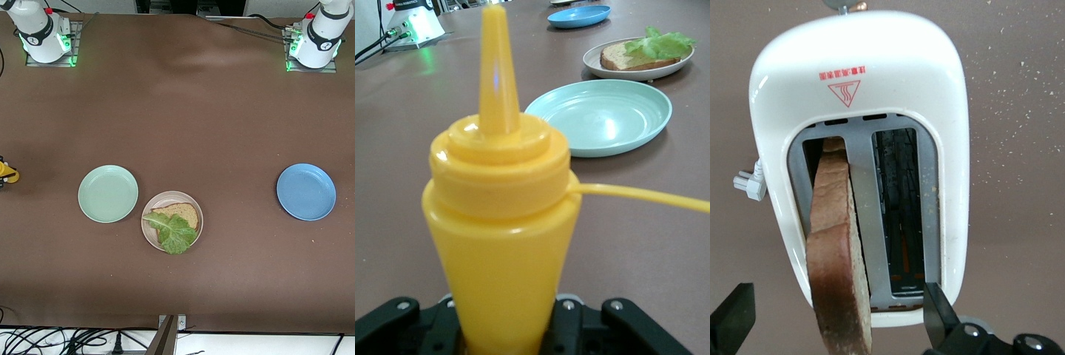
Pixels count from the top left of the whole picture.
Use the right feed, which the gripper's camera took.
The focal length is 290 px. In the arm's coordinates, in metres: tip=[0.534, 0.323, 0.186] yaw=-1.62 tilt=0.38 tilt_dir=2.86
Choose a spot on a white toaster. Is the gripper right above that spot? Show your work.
White toaster: pixel (856, 88)
Going straight down, the gripper lands at: (840, 289)
Gap right in the image: about 0.009 m
Gap up in the image: about 0.106 m
Image right, in the arm's axes = (cos(yaw), sin(yaw)) = (cos(-1.62), sin(-1.62)) = (-0.049, -0.999)
Image up, in the arm's axes = (-sin(yaw), cos(yaw)) = (0.999, -0.049)
Move = gap right * image right + gap up * image up = 0.009 * (-0.049, -0.999) + 0.106 * (0.999, -0.049) = (0.105, -0.014) m
Target = tip + move = (0.534, 0.323) + (0.105, -0.014) = (0.639, 0.309) m
Length of the move = sqrt(0.105^2 + (-0.014)^2) = 0.106 m
Lined up (within 0.02 m)? 0.106 >= 0.02, so no
